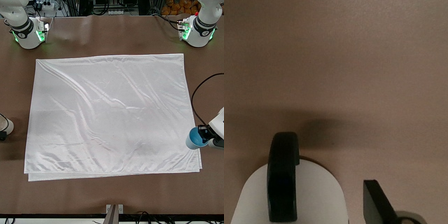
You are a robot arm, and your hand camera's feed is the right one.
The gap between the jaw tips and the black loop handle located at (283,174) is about 1.3 centimetres.
